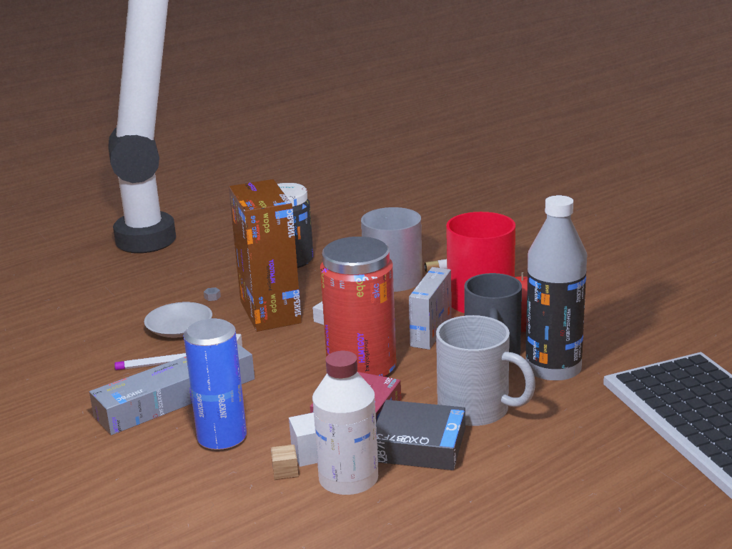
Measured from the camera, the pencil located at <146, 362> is 4 feet away.
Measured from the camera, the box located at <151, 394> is 4 feet away.
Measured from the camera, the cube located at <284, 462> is 4 feet away.
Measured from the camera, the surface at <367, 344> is 4 feet away.
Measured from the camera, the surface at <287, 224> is 4 feet away.
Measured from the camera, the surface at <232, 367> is 4 feet away.
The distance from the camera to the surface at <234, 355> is 4 feet.
